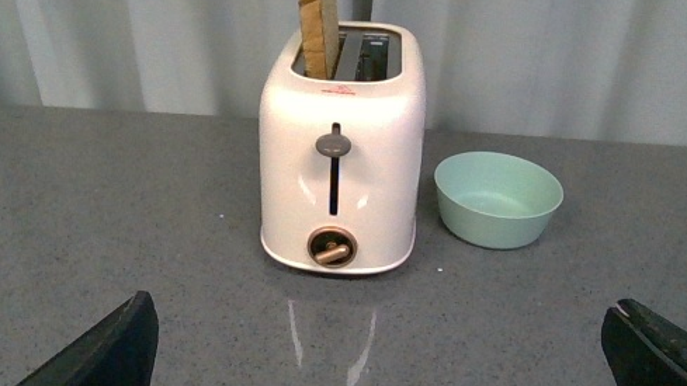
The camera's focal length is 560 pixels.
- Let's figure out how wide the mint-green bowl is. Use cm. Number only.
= 11.6
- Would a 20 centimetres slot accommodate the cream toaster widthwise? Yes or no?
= yes
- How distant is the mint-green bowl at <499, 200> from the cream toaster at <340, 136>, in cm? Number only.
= 27.2
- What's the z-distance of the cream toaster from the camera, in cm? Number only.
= 38.1
